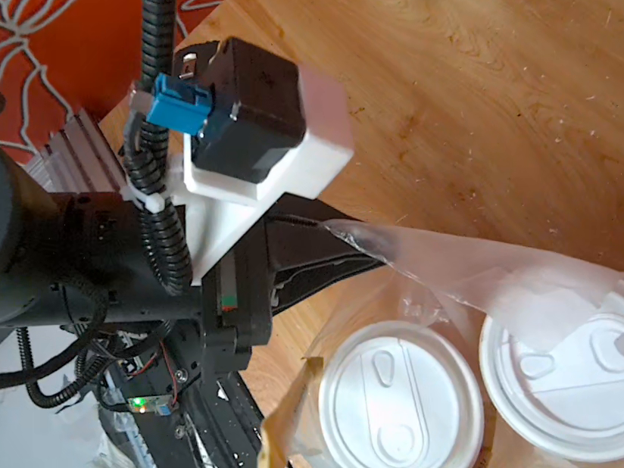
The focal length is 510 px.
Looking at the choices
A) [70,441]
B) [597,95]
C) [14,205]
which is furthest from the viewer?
[70,441]

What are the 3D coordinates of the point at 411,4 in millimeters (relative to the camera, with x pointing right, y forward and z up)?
(110, 576, 242)

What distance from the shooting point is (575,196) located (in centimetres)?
45.6

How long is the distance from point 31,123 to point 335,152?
0.649 m

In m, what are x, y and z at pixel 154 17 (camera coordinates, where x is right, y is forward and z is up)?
(-0.047, 0.145, 0.059)

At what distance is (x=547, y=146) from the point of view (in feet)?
1.567

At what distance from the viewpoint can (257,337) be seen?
0.716 ft

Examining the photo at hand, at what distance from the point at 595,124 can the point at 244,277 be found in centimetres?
39.1

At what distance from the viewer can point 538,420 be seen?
0.262 m

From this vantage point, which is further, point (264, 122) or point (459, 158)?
point (459, 158)

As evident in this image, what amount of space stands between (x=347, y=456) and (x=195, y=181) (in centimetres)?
18.1

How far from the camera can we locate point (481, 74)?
52.1 centimetres

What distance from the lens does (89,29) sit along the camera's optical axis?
25.30 inches

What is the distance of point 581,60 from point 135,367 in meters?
0.531

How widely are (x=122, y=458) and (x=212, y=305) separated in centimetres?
39.2

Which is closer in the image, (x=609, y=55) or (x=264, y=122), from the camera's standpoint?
(x=264, y=122)

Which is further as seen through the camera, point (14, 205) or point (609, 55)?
point (609, 55)

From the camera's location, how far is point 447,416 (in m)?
0.271

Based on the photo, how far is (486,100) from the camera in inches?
20.13

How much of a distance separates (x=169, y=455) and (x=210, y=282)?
0.359 m

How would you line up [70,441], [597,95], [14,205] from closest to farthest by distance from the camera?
[14,205], [597,95], [70,441]

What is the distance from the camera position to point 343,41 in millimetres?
593

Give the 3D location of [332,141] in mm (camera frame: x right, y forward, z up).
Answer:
(6, 170, 29)
